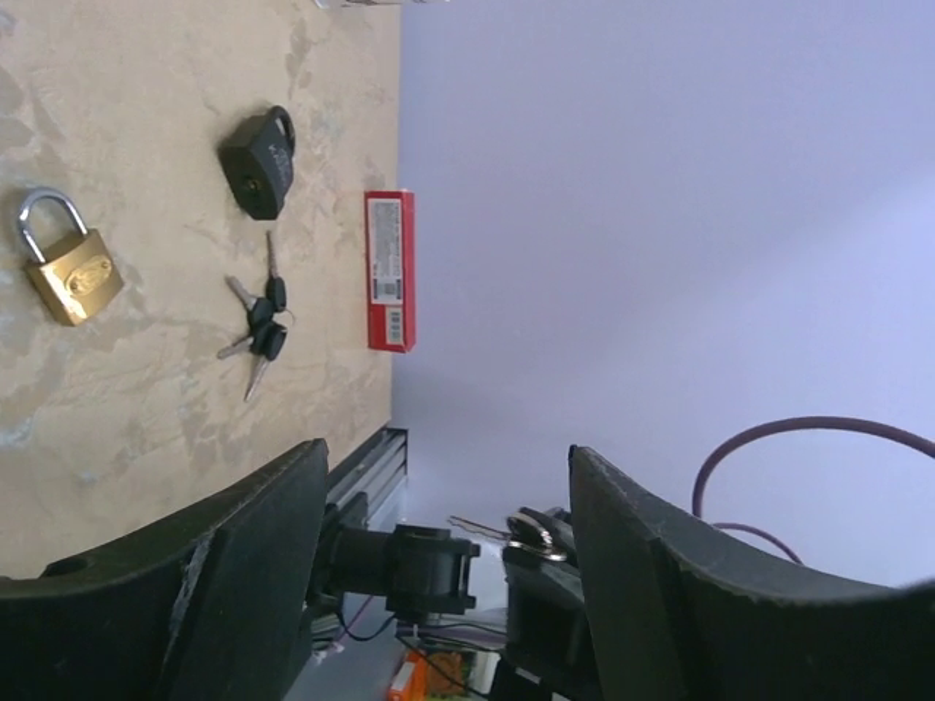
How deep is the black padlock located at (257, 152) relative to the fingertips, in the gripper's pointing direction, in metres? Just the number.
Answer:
0.262
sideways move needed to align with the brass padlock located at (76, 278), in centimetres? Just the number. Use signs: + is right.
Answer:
-17.0
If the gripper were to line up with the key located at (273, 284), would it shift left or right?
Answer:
left
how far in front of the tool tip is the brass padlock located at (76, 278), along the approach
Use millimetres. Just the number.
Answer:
114
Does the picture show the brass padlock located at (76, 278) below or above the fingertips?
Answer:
above
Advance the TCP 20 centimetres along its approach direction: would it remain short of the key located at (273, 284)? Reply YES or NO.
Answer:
YES
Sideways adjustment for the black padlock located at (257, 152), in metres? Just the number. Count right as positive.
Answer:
-0.132
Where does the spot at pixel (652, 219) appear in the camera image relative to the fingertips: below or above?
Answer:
above
